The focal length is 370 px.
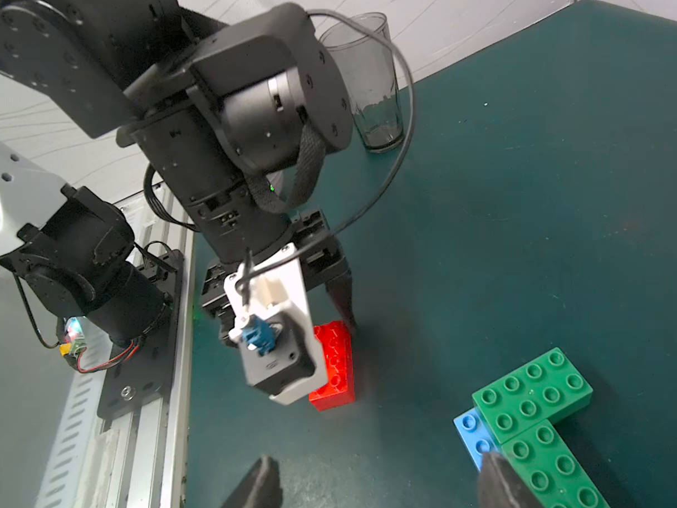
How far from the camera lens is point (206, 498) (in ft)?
0.942

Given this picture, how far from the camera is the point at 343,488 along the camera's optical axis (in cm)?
25.9

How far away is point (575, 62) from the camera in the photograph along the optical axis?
1.766ft

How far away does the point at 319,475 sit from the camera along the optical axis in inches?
10.64

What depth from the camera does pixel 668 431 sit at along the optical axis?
0.218m

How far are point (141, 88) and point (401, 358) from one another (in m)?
0.248

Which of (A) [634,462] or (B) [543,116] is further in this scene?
(B) [543,116]

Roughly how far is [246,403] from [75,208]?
22.0cm

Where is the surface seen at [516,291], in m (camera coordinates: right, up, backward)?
(0.157, -0.031, -0.317)

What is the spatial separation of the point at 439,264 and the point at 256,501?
0.307 m

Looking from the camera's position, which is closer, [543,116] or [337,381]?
[337,381]

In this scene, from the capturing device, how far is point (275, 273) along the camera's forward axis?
0.831 ft

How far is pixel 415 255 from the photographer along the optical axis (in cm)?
38.2

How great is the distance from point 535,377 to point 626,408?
70 mm

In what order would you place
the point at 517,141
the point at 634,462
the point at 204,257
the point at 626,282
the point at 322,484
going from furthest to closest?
the point at 204,257 → the point at 517,141 → the point at 626,282 → the point at 322,484 → the point at 634,462

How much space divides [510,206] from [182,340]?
1.222 ft

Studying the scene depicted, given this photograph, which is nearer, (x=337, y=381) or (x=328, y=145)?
(x=328, y=145)

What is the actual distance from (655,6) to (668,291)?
0.534 m

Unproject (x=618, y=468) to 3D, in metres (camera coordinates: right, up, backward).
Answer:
(0.173, -0.124, -0.215)

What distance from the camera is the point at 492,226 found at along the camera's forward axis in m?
0.375

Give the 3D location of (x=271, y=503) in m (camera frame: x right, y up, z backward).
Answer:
(-0.016, -0.057, -0.091)

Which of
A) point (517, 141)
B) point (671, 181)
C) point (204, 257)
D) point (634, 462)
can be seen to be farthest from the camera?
point (204, 257)

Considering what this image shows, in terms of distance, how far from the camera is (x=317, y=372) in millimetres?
211
